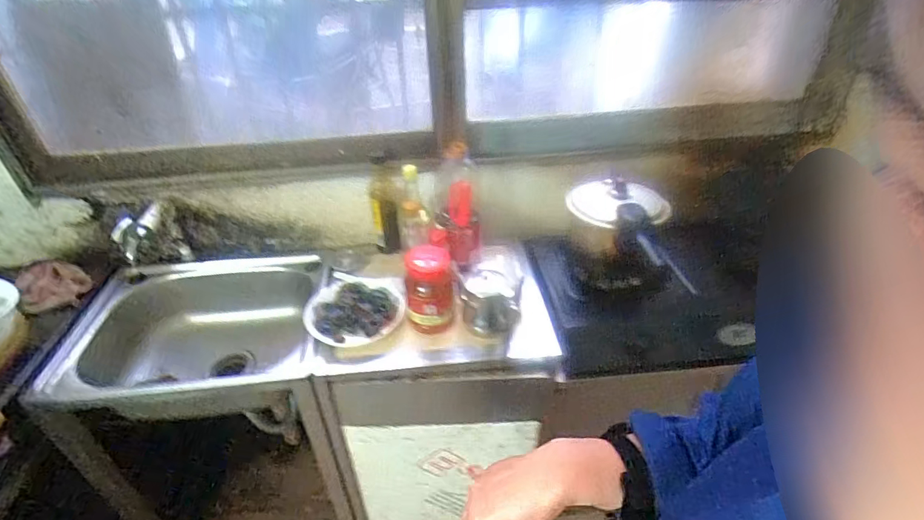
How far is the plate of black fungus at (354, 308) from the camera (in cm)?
98.1
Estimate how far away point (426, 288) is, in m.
0.884
